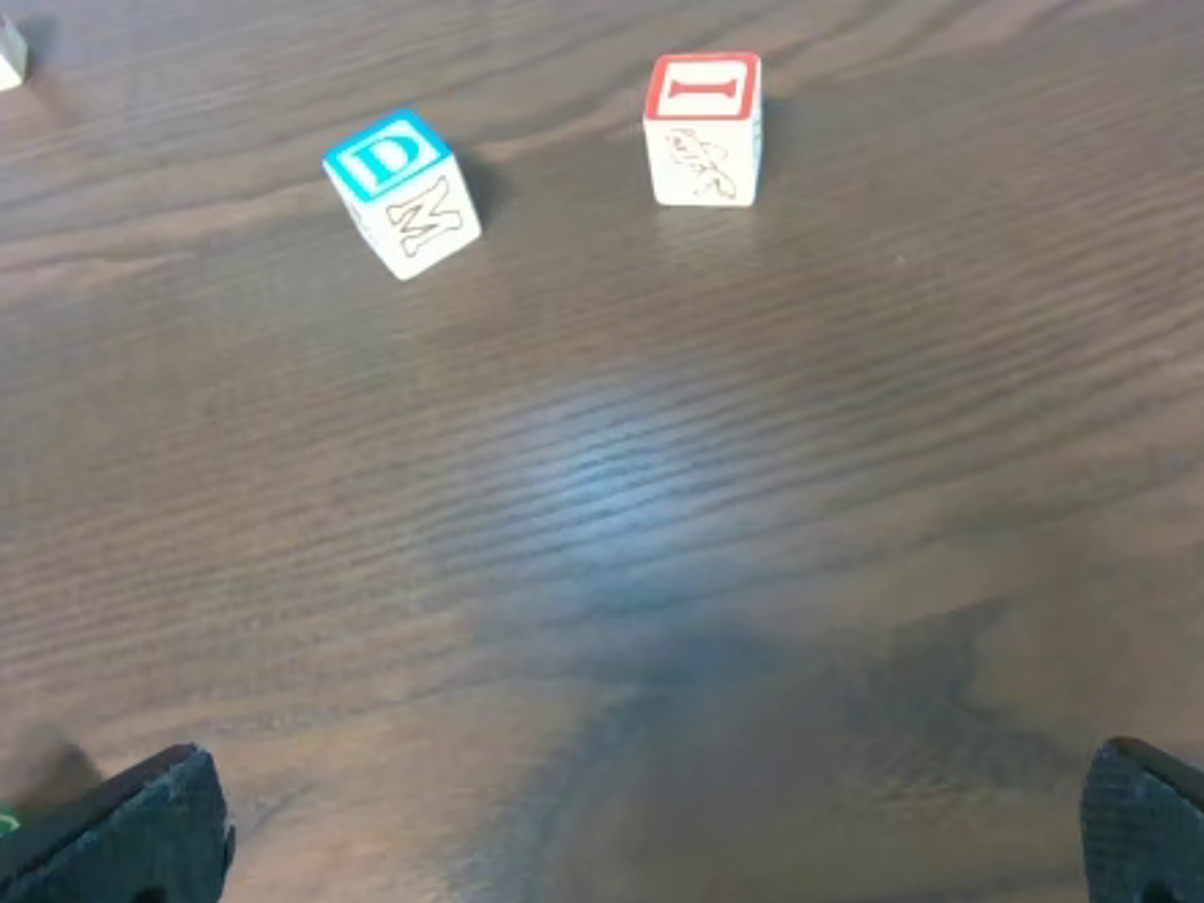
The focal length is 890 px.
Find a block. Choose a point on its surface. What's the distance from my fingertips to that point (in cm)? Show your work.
Where the fingertips would meet: pixel (638, 815), depth: about 9.5 cm
Block: pixel (389, 165), depth: about 24.7 cm
Ahead = object depth - fingertip depth = 24.7 - 9.5 = 15.2 cm
Right of the fingertips: about -7.0 cm
Down from the fingertips: about -12.5 cm
Distance = sqrt(ahead^2 + right^2 + down^2) = sqrt(15.2^2 + (-7.0)^2 + (-12.5)^2) = 20.9 cm
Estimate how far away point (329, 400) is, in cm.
24.6
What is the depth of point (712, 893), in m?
0.172
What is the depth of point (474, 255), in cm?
26.7
